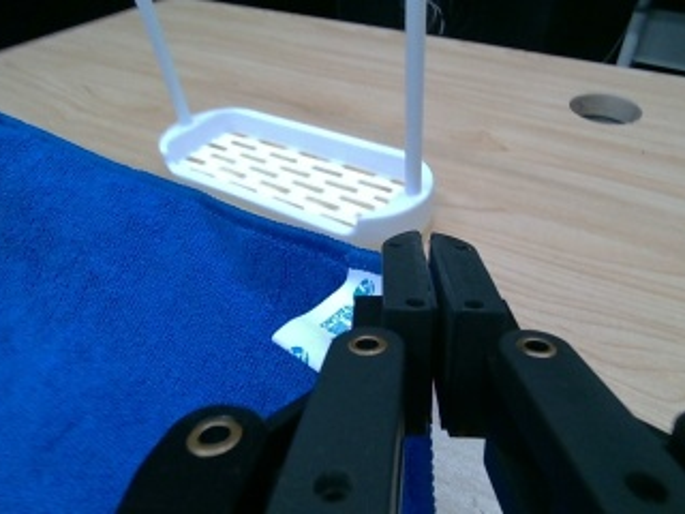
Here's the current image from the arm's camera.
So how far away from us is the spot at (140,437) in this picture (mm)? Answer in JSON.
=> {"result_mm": 161}
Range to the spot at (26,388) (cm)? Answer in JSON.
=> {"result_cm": 18.4}
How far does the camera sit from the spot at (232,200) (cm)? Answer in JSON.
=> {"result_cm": 25.0}
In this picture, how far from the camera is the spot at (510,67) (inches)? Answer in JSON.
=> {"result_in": 15.2}
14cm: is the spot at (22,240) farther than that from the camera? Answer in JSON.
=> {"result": true}
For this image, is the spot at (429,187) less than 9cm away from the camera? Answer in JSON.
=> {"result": false}
